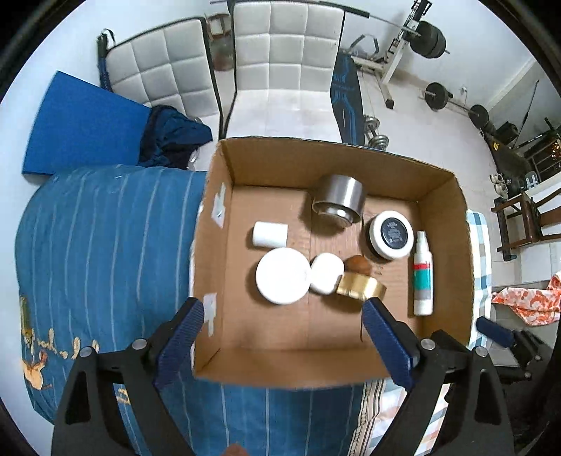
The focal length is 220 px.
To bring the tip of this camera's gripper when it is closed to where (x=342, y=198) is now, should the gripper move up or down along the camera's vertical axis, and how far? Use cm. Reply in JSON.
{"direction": "up", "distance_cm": 8.3}

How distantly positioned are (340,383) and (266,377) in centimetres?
7.1

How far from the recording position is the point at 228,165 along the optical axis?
0.858 ft

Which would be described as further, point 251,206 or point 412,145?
point 412,145

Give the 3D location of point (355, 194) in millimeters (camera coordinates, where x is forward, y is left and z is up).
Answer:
(256, -92, 55)

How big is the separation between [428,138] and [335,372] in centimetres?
183.2

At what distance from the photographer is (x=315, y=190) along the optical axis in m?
0.318

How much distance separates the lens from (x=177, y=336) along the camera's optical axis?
82 mm

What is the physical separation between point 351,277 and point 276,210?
14.0cm

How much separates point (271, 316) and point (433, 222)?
0.291 metres

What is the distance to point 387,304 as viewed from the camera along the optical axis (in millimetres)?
289

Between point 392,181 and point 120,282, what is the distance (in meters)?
0.448

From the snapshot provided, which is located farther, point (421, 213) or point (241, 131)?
point (241, 131)

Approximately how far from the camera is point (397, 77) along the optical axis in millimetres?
1447

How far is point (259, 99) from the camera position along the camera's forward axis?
2.401ft

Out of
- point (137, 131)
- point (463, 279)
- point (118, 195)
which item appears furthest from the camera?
point (137, 131)

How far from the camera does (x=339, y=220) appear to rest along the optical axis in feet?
0.893

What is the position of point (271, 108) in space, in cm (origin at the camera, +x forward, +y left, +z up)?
(72.5, 4.1, 49.9)

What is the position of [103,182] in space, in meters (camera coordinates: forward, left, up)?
(0.290, 0.334, 0.104)

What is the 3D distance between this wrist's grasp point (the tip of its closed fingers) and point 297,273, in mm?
124

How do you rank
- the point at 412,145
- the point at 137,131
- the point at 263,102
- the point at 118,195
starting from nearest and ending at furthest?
the point at 118,195 → the point at 137,131 → the point at 263,102 → the point at 412,145

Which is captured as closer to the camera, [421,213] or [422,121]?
[421,213]

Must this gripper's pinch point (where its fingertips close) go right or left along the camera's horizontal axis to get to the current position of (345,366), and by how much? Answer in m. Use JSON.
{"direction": "right", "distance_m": 0.072}

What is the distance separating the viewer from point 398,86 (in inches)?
55.54

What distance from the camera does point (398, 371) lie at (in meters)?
0.069

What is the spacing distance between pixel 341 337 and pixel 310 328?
0.161 ft

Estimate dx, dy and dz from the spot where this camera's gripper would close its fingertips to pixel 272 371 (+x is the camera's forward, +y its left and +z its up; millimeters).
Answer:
(65, 9, -105)
